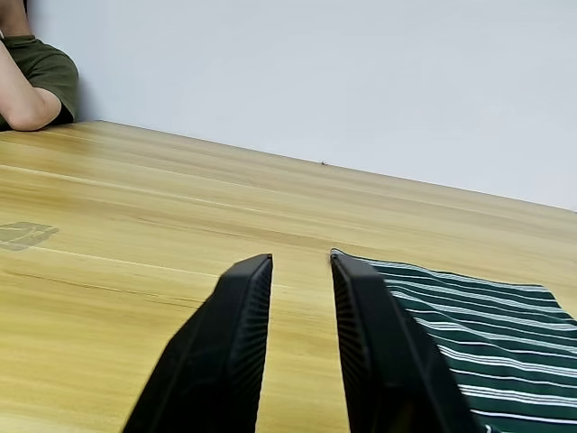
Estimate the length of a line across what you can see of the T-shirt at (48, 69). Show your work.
Real size ≈ 20.7 cm
Edges: (28, 36), (76, 115)
Apparent size = √((76 - 28)² + (115 - 36)²) = 92 px
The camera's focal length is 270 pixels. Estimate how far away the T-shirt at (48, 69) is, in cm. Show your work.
Distance from the camera = focal length · real size / apparent size = 270 · 20.7 / 92 = 60.8 cm
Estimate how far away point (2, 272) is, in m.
0.217
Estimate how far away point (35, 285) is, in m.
0.214
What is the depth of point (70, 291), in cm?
21.6
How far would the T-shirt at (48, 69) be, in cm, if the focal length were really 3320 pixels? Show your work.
Distance from the camera = focal length · real size / apparent size = 3320 · 20.7 / 92 = 747.0 cm
